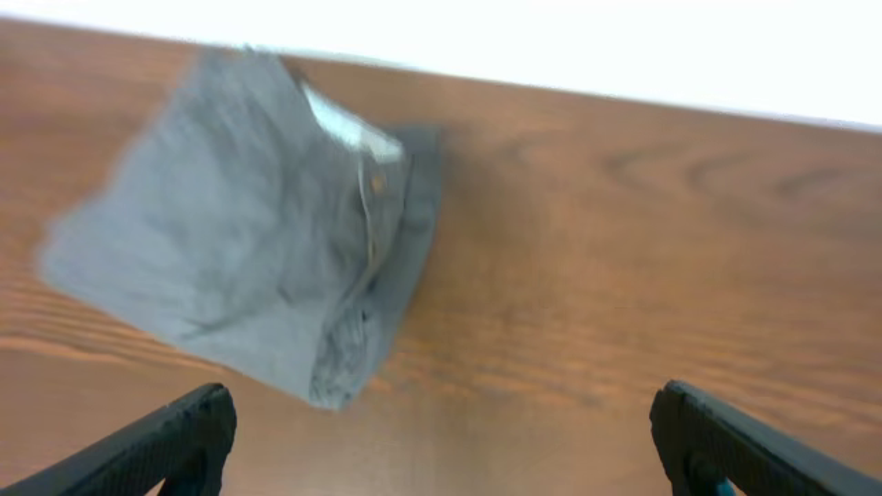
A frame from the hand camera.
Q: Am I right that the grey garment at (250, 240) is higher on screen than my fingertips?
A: Yes
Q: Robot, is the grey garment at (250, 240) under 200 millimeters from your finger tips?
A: No
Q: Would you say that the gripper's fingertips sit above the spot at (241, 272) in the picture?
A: No
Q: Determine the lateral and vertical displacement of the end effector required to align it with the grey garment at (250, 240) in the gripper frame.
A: Left 161 millimeters, then down 84 millimeters
